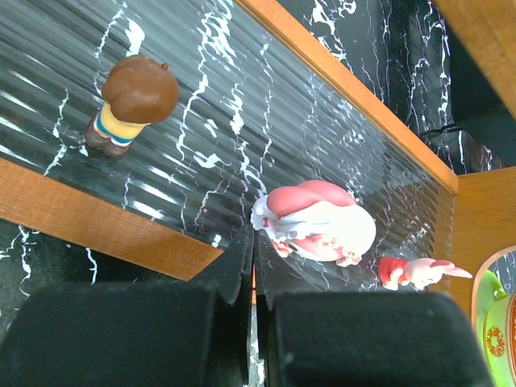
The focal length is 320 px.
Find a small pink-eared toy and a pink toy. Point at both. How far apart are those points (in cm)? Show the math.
Small pink-eared toy: pixel (423, 272), depth ~ 20.7 cm
Pink toy: pixel (314, 219), depth ~ 13.6 cm
Difference across the image ~ 9.4 cm
Depth difference = 20.7 - 13.6 = 7.1 cm
Total distance = sqrt(difference across the image**2 + depth difference**2) = sqrt(9.4**2 + 7.1**2) = 11.8 cm
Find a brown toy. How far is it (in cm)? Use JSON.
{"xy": [140, 90], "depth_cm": 9.8}
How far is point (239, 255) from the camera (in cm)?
10.4
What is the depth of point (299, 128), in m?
0.23
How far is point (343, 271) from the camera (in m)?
0.24
